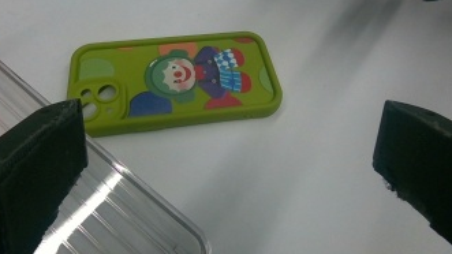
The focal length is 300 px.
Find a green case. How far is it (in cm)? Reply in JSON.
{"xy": [176, 81], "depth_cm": 21.6}
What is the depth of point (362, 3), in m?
0.301
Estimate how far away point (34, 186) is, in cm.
6.4
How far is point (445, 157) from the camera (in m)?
0.068
